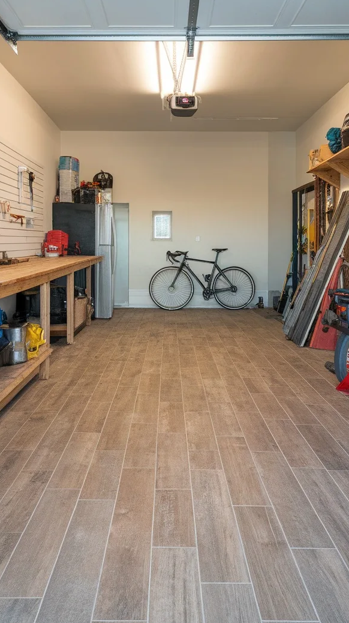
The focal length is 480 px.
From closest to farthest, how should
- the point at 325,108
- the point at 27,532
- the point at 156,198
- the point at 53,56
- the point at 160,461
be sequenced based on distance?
the point at 27,532
the point at 160,461
the point at 53,56
the point at 325,108
the point at 156,198

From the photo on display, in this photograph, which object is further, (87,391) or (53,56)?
(53,56)

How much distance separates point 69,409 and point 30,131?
4611mm

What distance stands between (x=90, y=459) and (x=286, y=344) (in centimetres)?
359

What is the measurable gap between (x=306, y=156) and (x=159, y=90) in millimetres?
2999

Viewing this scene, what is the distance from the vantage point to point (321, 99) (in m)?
6.67

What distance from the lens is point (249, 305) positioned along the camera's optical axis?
356 inches

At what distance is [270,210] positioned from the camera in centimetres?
896

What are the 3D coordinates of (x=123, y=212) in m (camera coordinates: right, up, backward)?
(-0.94, 1.85, -8.93)

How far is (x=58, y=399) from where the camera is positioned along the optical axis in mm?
3564

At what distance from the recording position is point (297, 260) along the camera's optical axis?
860 centimetres

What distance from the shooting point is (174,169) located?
28.7 ft

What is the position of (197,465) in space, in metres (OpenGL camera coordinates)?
(0.12, -0.80, -2.48)

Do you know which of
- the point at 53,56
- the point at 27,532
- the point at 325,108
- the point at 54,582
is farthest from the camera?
the point at 325,108

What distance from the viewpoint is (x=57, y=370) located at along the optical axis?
174 inches

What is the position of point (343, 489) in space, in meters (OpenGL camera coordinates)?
(0.78, -0.82, -2.23)

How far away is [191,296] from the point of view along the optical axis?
8931 millimetres

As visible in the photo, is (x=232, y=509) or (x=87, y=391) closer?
(x=232, y=509)

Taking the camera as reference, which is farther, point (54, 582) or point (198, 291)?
point (198, 291)

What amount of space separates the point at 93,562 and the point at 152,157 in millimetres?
7921

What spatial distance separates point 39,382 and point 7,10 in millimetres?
2653

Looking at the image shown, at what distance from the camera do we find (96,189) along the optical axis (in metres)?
7.69

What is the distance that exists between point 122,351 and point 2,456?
275 cm
